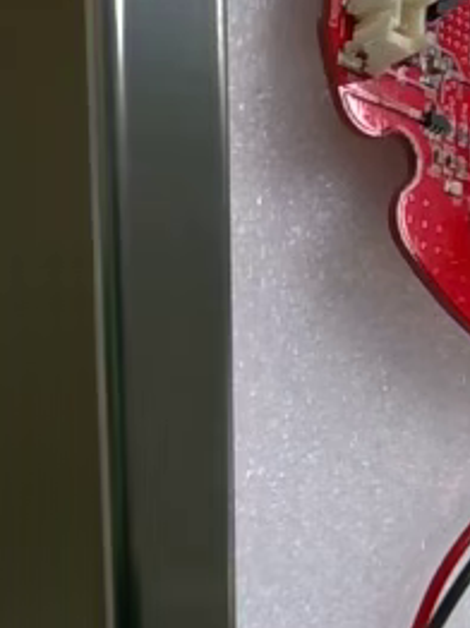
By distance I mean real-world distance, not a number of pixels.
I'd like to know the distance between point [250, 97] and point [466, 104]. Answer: That's roughly 1.2 inches.
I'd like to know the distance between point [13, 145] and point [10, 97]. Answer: That's roughly 0.2 inches.
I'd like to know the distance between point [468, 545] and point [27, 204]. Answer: That's roughly 3.8 inches.
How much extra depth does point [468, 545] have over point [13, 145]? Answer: 2.0 inches.
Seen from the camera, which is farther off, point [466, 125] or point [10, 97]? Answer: point [466, 125]
